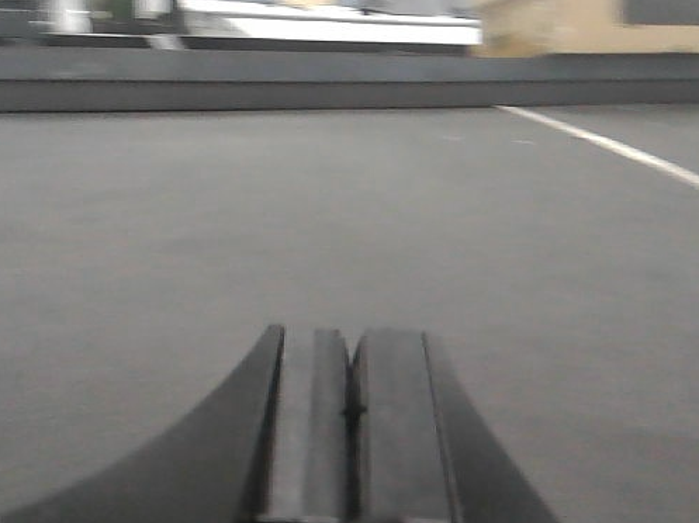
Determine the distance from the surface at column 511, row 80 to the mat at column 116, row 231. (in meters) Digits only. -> 0.773
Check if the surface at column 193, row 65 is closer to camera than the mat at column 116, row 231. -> no
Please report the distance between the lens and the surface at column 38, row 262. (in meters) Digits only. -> 0.506
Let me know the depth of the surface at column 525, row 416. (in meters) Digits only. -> 0.371
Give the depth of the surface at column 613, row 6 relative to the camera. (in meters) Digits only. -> 1.131
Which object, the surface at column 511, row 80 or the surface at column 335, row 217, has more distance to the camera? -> surface at column 511, row 80
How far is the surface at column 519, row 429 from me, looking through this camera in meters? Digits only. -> 0.359
